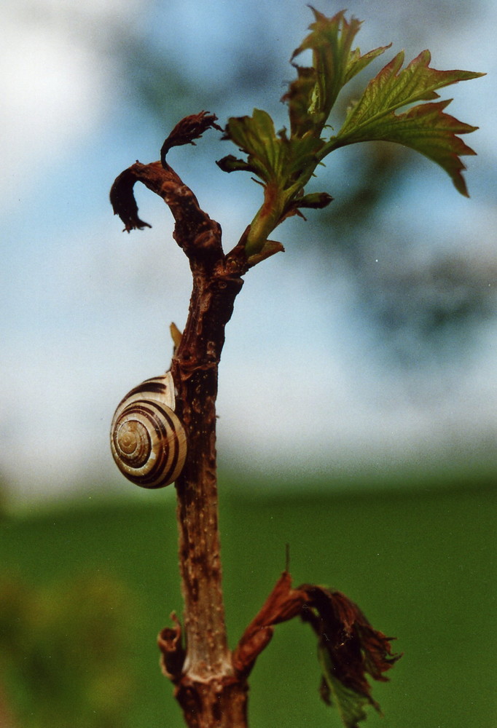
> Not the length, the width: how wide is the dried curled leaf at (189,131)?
0.005 metres
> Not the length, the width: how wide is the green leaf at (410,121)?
0.023 metres
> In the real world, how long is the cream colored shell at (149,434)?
0.020 metres
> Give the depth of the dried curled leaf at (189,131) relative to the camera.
0.173 metres
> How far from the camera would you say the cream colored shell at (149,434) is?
0.176 metres
